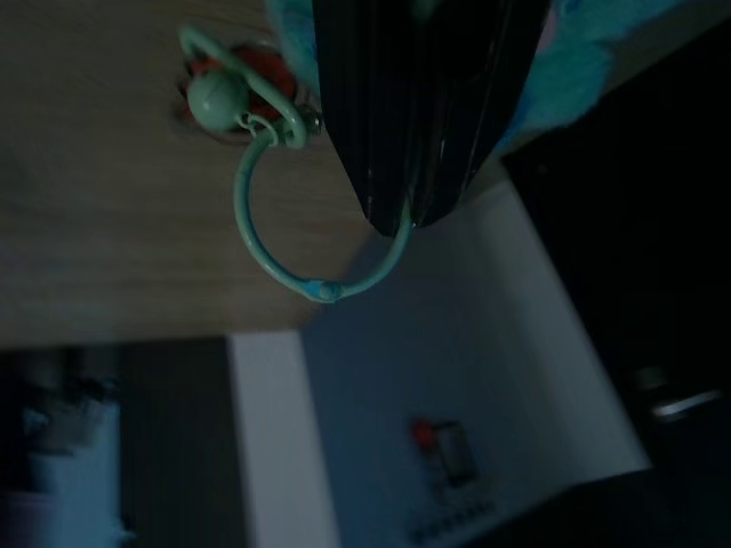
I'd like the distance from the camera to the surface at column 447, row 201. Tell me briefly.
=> It's 92 mm away.
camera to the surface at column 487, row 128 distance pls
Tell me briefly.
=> The surface at column 487, row 128 sits about 76 mm away.
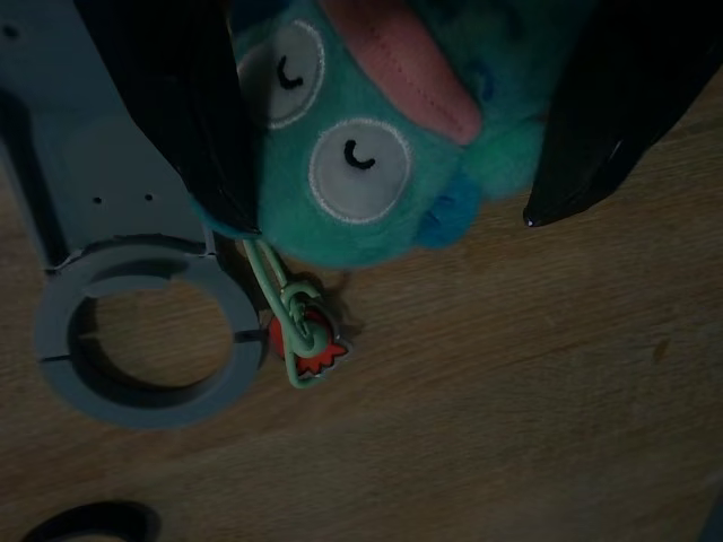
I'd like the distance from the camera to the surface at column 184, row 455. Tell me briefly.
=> It's 247 mm away.
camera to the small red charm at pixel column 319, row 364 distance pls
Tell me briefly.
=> The small red charm at pixel column 319, row 364 sits about 239 mm away.
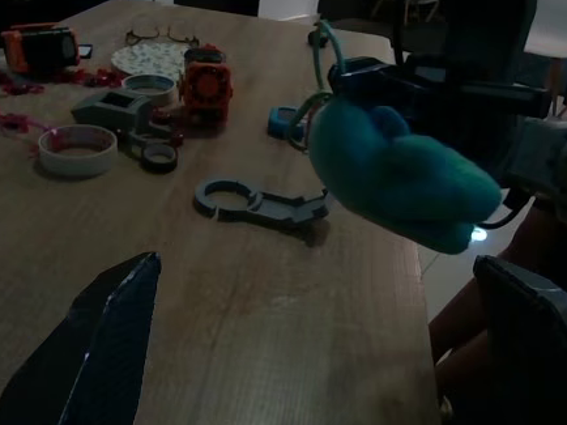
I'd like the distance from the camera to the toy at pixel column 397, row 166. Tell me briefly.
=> It's 226 mm away.
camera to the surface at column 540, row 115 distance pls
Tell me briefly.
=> The surface at column 540, row 115 sits about 251 mm away.
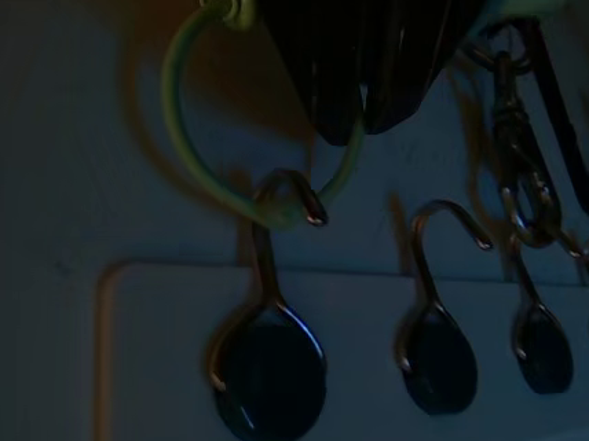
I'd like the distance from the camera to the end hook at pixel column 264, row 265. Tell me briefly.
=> It's 96 mm away.
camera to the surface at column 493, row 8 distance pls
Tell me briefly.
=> The surface at column 493, row 8 sits about 82 mm away.
